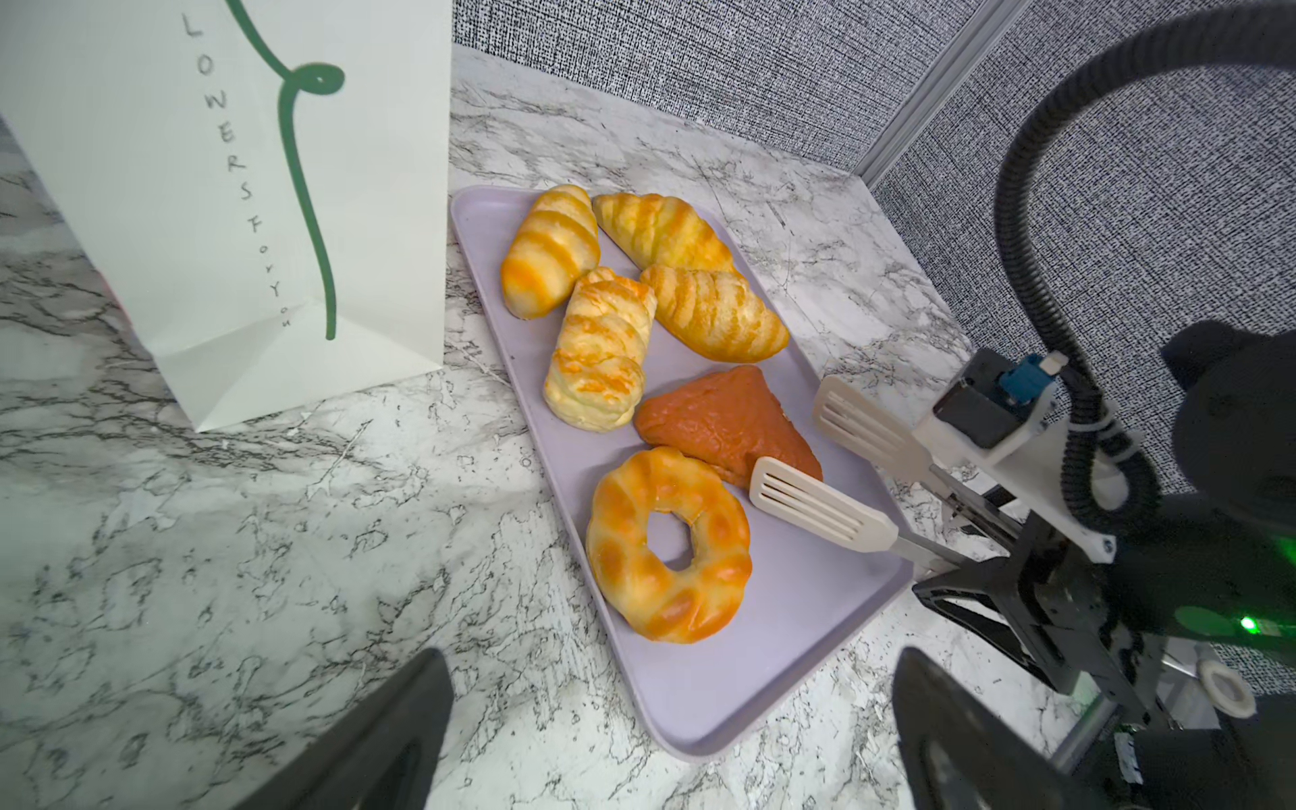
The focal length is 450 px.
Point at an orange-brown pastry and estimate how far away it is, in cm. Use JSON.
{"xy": [722, 417], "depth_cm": 30.7}
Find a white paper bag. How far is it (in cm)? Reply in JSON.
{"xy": [231, 136], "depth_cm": 13.9}
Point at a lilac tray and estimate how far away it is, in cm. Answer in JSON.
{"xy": [709, 687], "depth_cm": 25.1}
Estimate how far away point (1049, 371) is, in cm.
18.9
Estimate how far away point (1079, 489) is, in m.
0.191
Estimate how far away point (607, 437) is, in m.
0.299
